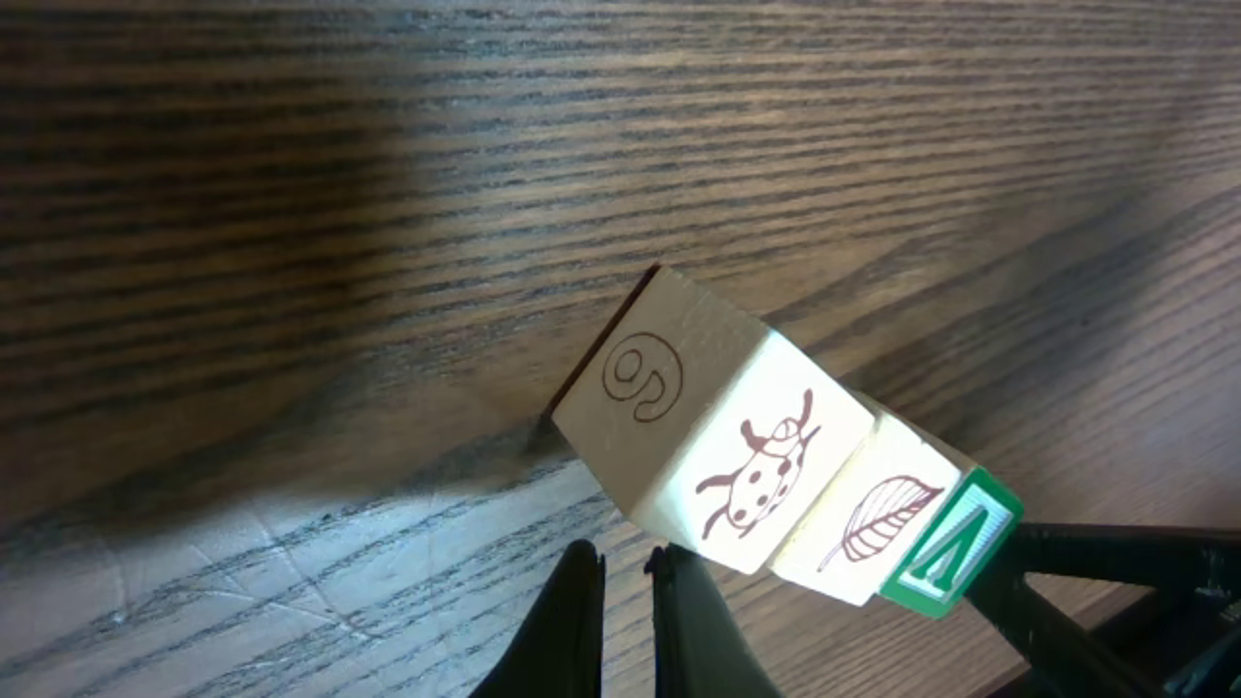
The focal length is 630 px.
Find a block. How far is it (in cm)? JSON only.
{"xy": [712, 427], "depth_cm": 8.1}
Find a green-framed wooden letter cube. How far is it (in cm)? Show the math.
Position in the image: (972, 526)
Opposite edges: (909, 607), (1001, 487)
Size in the image = √((1001 - 909)² + (607 - 487)²) = 151 px
True size ≈ 2.9 cm
Depth = focal length · true size / size in the image = 630 · 2.9 / 151 = 12.1 cm
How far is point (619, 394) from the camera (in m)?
0.094
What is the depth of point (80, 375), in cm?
7.2
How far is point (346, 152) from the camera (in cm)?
7.5
